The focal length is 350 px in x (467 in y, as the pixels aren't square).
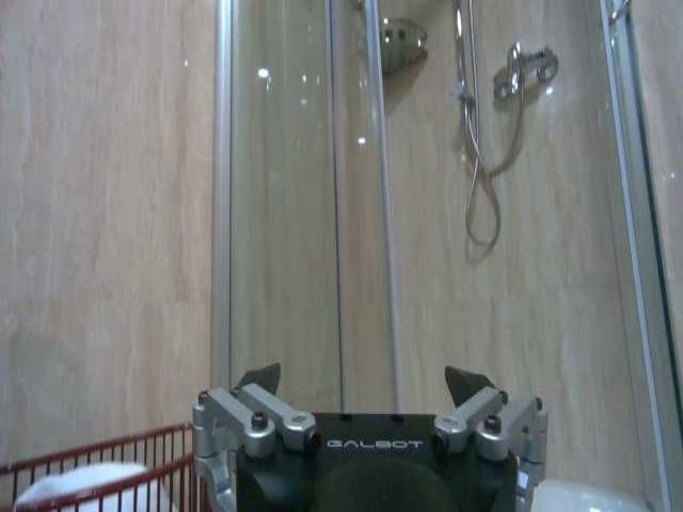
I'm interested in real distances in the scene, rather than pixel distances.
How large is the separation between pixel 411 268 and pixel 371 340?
881 mm

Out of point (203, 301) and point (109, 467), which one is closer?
point (109, 467)

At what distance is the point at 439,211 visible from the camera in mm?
1413

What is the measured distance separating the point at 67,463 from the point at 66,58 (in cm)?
55.5

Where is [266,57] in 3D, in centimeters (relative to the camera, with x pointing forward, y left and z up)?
(86.3, 21.0, 37.6)

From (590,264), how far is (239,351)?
1063mm

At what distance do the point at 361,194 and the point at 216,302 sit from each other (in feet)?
1.360

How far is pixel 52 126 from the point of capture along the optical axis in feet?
2.075

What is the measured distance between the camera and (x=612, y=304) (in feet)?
3.444

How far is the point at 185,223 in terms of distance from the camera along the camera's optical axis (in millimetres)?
796

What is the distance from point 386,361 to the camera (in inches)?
23.31

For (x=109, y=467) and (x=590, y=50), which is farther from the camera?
(x=590, y=50)

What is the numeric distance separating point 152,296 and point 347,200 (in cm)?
44.2

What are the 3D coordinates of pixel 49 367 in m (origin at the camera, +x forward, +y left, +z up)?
(0.588, 0.517, -0.142)

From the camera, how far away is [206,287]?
818mm

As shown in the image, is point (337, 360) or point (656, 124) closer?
point (337, 360)

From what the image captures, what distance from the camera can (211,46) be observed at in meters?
0.906

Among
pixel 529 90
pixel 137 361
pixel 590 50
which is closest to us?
pixel 137 361

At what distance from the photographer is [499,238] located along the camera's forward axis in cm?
126.4

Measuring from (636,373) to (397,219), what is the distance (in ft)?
2.709

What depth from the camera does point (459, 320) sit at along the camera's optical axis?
1.320 meters

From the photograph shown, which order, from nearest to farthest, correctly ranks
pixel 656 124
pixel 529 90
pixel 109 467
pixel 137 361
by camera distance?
pixel 109 467
pixel 137 361
pixel 656 124
pixel 529 90

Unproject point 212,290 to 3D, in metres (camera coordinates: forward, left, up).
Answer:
(0.826, 0.328, -0.059)
